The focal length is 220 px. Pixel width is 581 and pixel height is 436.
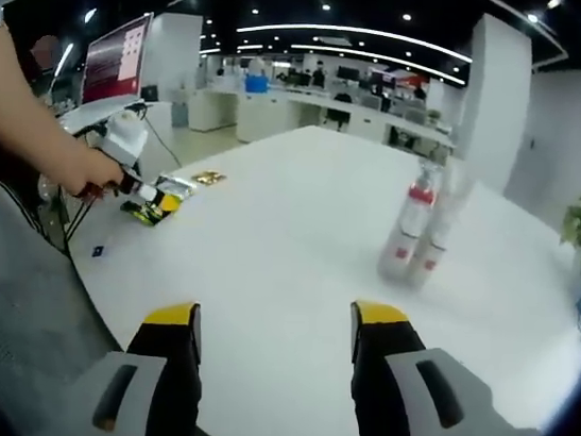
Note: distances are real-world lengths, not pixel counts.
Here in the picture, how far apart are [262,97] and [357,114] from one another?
121.7 centimetres

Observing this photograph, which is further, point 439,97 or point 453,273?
point 439,97

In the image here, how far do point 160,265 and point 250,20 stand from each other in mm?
5989

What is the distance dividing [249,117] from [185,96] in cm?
183.4

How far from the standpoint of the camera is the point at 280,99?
8.039ft

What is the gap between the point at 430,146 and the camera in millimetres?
3779

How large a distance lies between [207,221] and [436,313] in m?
0.385

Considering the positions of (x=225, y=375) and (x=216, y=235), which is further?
(x=216, y=235)

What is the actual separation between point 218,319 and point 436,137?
105.13 inches

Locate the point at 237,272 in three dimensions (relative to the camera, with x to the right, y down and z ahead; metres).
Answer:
(-0.068, 0.072, 0.283)

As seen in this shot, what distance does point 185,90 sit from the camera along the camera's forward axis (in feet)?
10.791

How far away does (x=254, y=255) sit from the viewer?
1.024 feet

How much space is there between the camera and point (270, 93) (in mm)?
2837

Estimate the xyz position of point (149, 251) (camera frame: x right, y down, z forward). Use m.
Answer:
(-0.206, 0.052, 0.282)

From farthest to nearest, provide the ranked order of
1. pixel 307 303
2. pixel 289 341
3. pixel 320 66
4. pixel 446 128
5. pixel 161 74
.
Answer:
pixel 320 66, pixel 446 128, pixel 161 74, pixel 307 303, pixel 289 341

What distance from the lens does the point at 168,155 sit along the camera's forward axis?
6.164 feet

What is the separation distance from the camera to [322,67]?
4.943 metres

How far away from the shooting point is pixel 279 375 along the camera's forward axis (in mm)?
179

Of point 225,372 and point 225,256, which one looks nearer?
point 225,372

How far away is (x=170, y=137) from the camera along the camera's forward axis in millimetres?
1788

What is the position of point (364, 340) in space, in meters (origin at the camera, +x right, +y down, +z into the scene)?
(0.029, 0.047, 0.074)

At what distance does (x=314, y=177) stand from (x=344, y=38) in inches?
232.97

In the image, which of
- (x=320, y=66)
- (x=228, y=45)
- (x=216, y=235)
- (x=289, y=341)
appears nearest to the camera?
(x=289, y=341)
